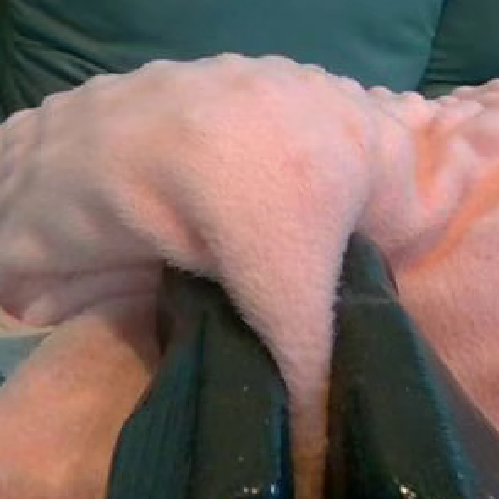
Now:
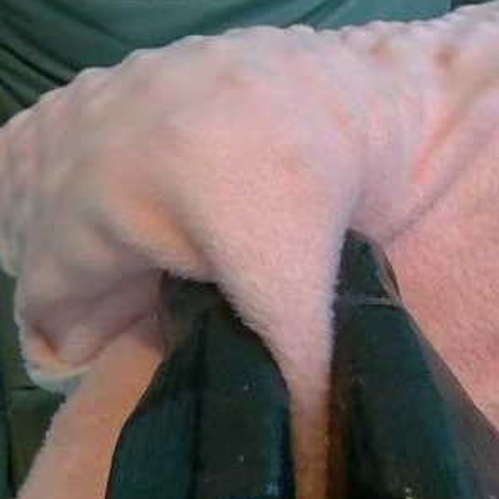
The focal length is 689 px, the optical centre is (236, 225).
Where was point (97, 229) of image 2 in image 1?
moved
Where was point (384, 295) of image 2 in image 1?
on the gripper
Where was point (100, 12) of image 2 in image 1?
hidden
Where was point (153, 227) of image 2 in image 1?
moved
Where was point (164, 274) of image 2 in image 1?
on the gripper
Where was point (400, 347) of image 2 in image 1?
on the gripper
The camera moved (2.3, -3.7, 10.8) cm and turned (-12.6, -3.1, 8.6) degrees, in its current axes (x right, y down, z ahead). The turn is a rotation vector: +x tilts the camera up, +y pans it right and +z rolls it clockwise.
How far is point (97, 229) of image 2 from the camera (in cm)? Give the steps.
Same point in image 1: it moved, so can't triangulate
Estimated depth: about 9.7 cm
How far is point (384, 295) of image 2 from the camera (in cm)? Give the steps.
Same point in image 1: it moves with the camera, so can't triangulate
Estimated depth: about 7.6 cm
